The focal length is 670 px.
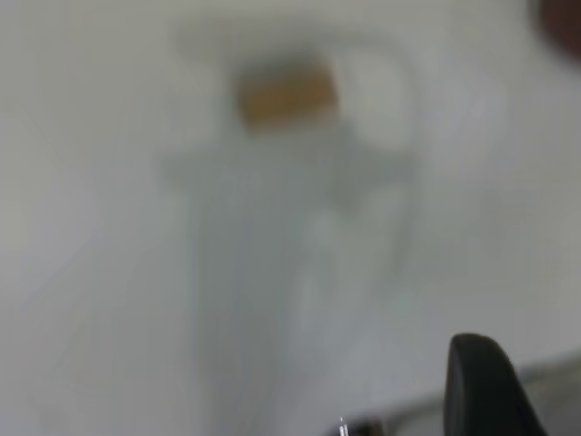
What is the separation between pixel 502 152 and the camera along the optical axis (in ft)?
1.558

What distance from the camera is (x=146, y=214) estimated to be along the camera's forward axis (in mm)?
484

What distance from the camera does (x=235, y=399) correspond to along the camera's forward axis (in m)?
0.514

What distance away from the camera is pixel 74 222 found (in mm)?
485

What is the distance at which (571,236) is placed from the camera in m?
0.487

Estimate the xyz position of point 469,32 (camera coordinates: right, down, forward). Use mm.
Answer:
(121, -126, 459)

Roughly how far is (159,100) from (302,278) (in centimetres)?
16.1

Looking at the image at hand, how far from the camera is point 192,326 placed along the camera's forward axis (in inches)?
19.73

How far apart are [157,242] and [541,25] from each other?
0.998 feet

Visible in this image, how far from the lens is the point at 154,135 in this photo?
473 mm

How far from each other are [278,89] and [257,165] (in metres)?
0.062

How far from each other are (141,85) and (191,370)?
21.1 cm

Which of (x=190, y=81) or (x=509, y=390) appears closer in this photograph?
(x=509, y=390)

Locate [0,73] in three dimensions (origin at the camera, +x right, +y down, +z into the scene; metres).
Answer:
(-0.194, -0.097, 0.464)

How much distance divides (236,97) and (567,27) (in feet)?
0.748

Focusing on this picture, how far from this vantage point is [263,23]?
0.457 m

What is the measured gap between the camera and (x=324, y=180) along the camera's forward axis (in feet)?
1.571

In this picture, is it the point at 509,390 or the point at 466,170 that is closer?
the point at 509,390

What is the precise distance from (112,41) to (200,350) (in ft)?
0.747

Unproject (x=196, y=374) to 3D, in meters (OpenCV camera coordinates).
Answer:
(-0.071, 0.118, 0.509)
